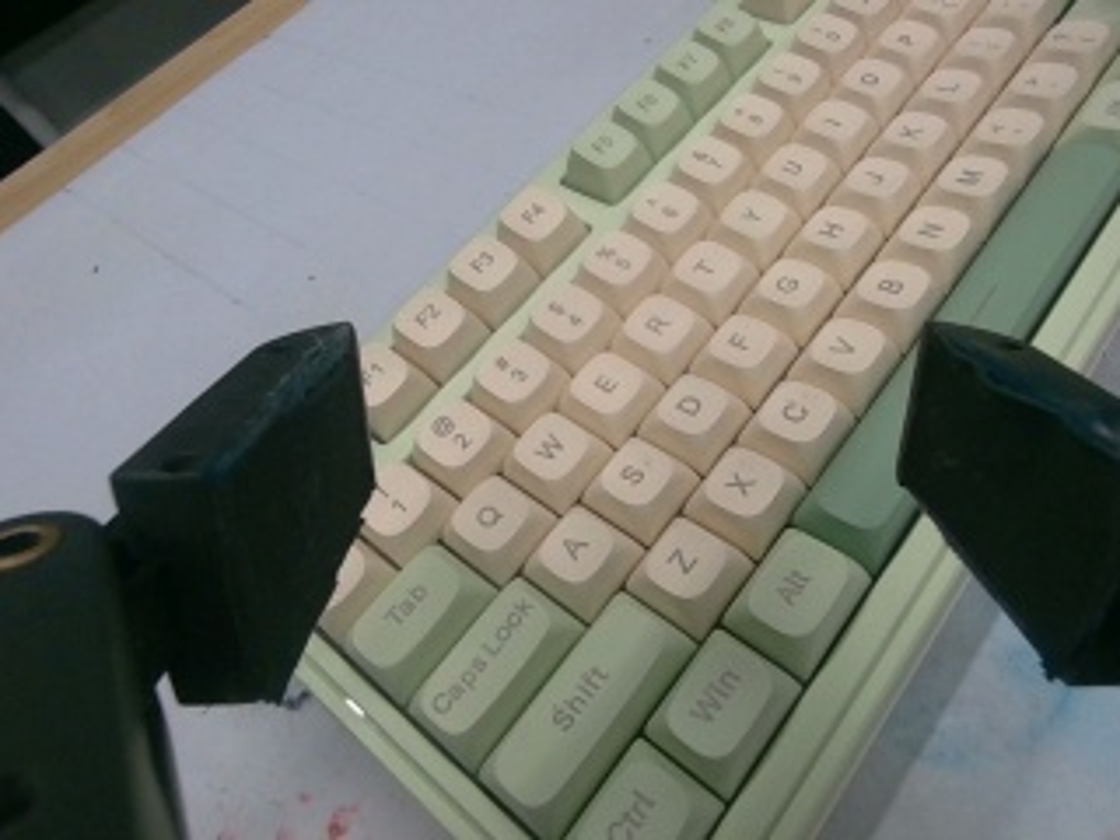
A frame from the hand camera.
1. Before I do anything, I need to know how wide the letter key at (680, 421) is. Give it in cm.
1.6 cm
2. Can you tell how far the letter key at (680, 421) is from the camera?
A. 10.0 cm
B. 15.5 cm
B. 15.5 cm
